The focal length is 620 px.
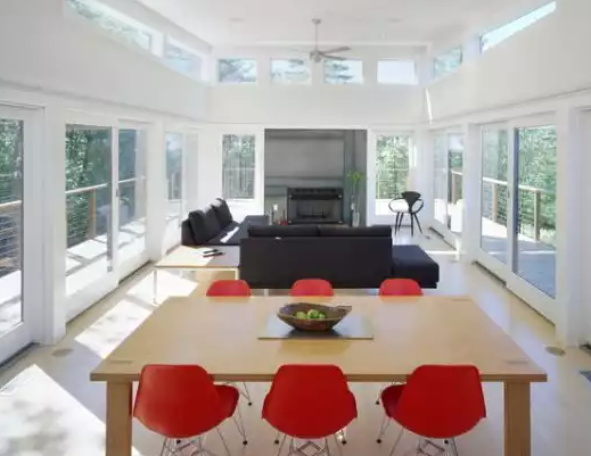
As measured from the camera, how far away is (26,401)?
14.0 ft

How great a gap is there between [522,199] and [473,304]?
369cm

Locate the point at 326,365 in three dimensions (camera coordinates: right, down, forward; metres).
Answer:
(0.14, 0.61, 2.72)

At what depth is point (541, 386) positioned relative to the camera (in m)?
4.46

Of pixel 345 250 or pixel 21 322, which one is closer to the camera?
pixel 21 322

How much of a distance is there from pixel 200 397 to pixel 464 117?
303 inches

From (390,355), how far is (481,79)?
637cm

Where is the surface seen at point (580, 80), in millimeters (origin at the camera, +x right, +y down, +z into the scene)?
(2378, -1237, 5084)

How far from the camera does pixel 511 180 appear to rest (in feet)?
24.3

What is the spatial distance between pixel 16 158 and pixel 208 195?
7.89 meters

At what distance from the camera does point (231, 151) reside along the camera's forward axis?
516 inches

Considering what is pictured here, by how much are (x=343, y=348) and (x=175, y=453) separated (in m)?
1.08

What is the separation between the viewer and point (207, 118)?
12.6 metres

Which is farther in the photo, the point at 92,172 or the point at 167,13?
the point at 167,13

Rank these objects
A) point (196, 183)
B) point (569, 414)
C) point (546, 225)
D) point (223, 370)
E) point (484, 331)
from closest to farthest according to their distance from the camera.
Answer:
point (223, 370), point (484, 331), point (569, 414), point (546, 225), point (196, 183)

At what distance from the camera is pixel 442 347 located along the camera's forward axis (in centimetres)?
310

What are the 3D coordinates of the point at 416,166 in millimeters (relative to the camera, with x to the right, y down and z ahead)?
(2582, -1315, 13112)

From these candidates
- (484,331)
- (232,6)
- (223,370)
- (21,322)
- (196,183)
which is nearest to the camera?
(223,370)

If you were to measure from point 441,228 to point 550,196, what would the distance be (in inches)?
224

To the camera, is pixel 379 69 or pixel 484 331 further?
pixel 379 69

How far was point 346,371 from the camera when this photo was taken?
2774 mm

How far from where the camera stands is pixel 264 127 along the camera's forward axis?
508 inches

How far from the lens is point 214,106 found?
12.7m
